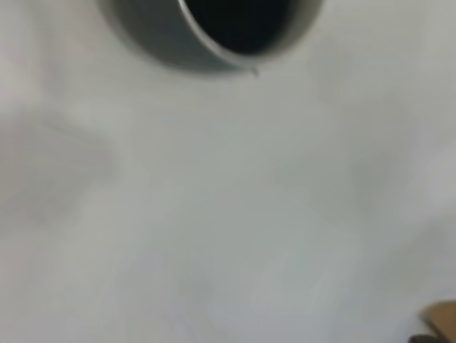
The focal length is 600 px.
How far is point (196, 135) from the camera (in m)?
0.382
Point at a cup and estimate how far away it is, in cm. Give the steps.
Location: (162, 38)
Edge pixels: (117, 35), (304, 35)
Apparent span = 304 - 117 = 187 px
Physical span ≈ 10.6 cm
Depth = focal length × physical span / apparent span = 600 × 10.6 / 187 = 34.0 cm
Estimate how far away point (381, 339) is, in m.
0.510
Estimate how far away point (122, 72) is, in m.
0.352
